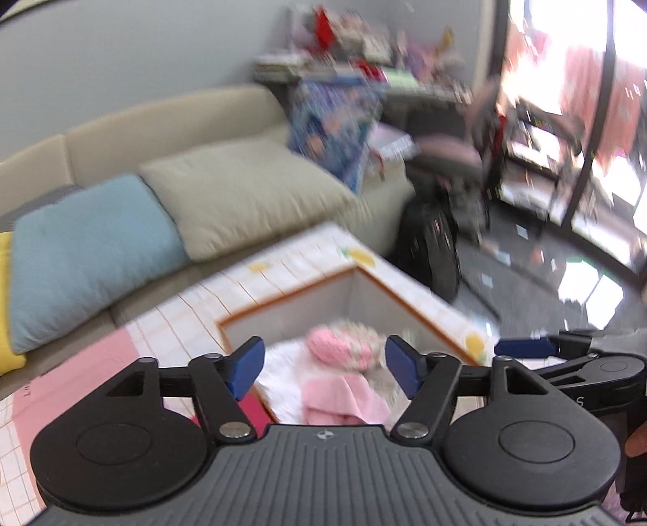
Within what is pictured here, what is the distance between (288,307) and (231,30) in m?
1.432

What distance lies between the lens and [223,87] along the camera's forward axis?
1.216 m

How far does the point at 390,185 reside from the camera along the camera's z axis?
38.44 inches

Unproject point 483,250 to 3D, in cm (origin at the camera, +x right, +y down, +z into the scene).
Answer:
(84.4, -10.9, 145.6)

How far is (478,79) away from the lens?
1527 millimetres

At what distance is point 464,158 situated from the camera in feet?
4.319

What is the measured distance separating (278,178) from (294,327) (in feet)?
1.280

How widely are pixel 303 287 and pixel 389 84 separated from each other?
1.093 metres

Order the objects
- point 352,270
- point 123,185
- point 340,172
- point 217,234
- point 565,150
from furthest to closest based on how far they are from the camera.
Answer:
point 565,150
point 340,172
point 123,185
point 217,234
point 352,270

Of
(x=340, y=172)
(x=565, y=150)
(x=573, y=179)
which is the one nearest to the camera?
(x=340, y=172)

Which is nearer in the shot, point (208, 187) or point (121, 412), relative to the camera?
point (121, 412)

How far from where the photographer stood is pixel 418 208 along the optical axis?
0.965m

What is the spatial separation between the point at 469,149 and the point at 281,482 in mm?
1782

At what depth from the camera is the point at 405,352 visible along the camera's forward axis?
113 mm

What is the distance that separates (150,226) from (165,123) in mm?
706

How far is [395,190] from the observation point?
98.7 centimetres

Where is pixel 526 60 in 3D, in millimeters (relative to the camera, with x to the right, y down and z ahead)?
(1343, -1403, 1296)

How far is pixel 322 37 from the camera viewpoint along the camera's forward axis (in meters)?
1.242

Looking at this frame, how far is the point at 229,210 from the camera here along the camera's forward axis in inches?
22.52

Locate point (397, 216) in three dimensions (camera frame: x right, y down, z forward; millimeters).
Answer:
(248, -185, 999)

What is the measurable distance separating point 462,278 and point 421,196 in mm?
433

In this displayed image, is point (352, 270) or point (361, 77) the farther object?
point (361, 77)

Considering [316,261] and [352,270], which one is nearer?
[352,270]
